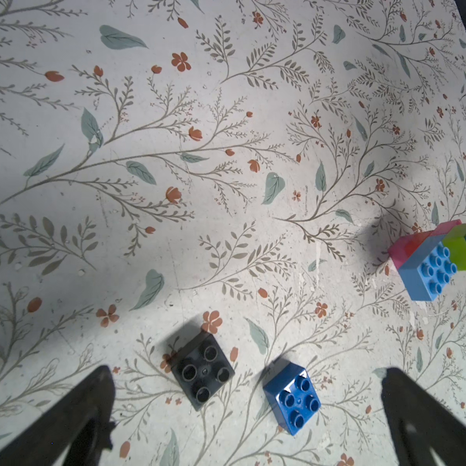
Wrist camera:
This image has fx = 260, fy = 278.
To swap the dark blue lego brick @ 290,390 and the lime green brick @ 461,256, which way should someone at the camera slide the lime green brick @ 461,256, left or right?
Answer:
left
With image x growing to the right, if the target is the dark blue lego brick @ 290,390 and the gripper is at the square studded black brick @ 202,369, is the error (target x minus gripper x) positive or negative?
Answer:
positive
Reading the picture upward from its lower edge, which comes last, the lime green brick @ 461,256 or the square studded black brick @ 202,369?
Answer:
the lime green brick
One person says the square studded black brick @ 202,369 is left of the lime green brick @ 461,256 in the camera view; another says right. Which word did the correct person use: left or right?
Answer:
left
